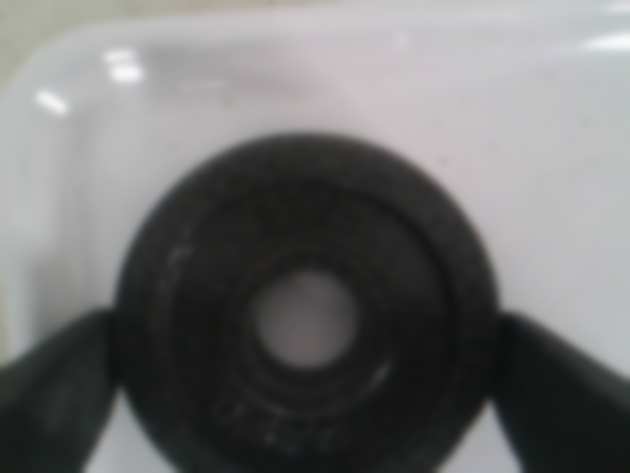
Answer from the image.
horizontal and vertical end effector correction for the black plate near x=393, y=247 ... right by 1.9 cm, then up by 2.7 cm
